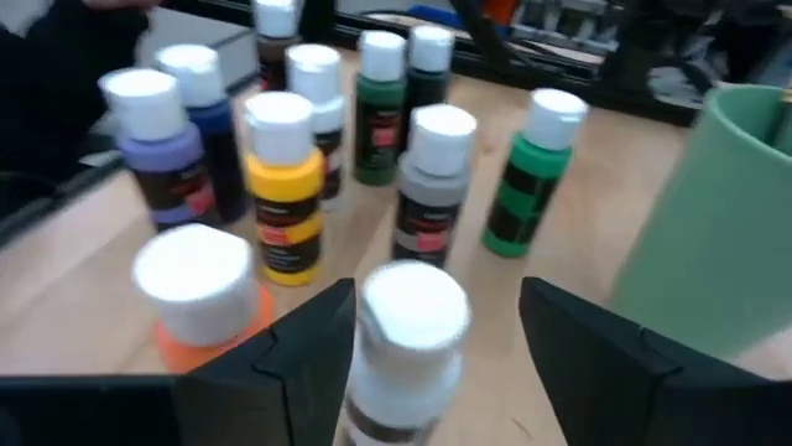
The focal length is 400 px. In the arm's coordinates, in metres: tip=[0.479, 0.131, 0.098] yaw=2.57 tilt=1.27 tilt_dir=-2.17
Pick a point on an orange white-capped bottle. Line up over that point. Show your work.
Orange white-capped bottle: at (198, 291)
Going straight down, the gripper lands at: (437, 293)
Gap right in the picture ≈ -0.060 m
Gap up in the picture ≈ -0.009 m
Picture right, in the arm's axes = (cos(yaw), sin(yaw)) = (cos(2.57), sin(2.57)) = (-0.841, 0.541)
Picture up, in the arm's axes = (-sin(yaw), cos(yaw)) = (-0.541, -0.841)
Move = gap right · picture right + gap up · picture up = -0.060 · (-0.841, 0.541) + (-0.009) · (-0.541, -0.841) = (0.055, -0.025) m
New position = tip + move = (0.479, 0.131) + (0.055, -0.025) = (0.534, 0.106) m
Distance to move = √(0.055² + (-0.025)²) = 0.060 m
Lined up before moving (within 0.02 m)? 0.060 ≥ 0.02, so no
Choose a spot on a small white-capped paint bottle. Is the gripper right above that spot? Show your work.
Small white-capped paint bottle: at (405, 341)
Going straight down, the gripper lands at: (437, 293)
Gap right in the picture ≈ -0.009 m
Gap up in the picture ≈ -0.017 m
Picture right, in the arm's axes = (cos(yaw), sin(yaw)) = (cos(2.57), sin(2.57)) = (-0.841, 0.541)
Picture up, in the arm's axes = (-sin(yaw), cos(yaw)) = (-0.541, -0.841)
Move = gap right · picture right + gap up · picture up = -0.009 · (-0.841, 0.541) + (-0.017) · (-0.541, -0.841) = (0.017, 0.009) m
New position = tip + move = (0.479, 0.131) + (0.017, 0.009) = (0.496, 0.140) m
Distance to move = √(0.017² + 0.009²) = 0.019 m
Lined up (within 0.02 m)? 0.019 < 0.02, so yes
